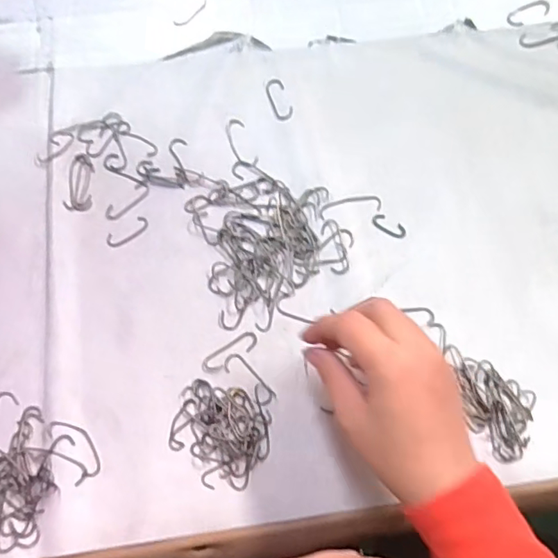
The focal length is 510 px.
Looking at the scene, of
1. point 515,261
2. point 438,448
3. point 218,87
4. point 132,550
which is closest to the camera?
point 438,448

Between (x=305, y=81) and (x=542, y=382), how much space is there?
309 mm

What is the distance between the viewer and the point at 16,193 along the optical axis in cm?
41.2

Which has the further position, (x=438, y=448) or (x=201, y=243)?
(x=201, y=243)

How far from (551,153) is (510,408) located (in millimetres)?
212

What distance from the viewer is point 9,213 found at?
406 mm

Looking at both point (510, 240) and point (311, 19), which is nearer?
point (510, 240)

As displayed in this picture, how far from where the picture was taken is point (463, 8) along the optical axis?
466 mm

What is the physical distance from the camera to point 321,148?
0.423 meters

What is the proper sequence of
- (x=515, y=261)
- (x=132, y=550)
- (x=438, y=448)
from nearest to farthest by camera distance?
(x=438, y=448), (x=132, y=550), (x=515, y=261)

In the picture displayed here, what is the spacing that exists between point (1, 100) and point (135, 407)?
0.968 feet

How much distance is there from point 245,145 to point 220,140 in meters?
0.022

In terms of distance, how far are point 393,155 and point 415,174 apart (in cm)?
2.5

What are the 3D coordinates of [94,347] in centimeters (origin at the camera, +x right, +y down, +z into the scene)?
(-13.6, 5.1, 37.4)

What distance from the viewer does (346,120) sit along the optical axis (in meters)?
0.433

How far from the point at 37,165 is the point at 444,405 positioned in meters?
0.365

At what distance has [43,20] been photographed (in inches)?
18.41

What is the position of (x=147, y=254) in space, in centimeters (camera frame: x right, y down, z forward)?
(-10.4, -1.9, 39.8)

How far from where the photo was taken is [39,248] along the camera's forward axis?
1.308 ft

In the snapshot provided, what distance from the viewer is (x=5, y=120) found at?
1.429ft

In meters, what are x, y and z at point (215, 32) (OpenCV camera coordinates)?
(-0.057, -0.224, 0.460)

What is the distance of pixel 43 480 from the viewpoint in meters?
0.342
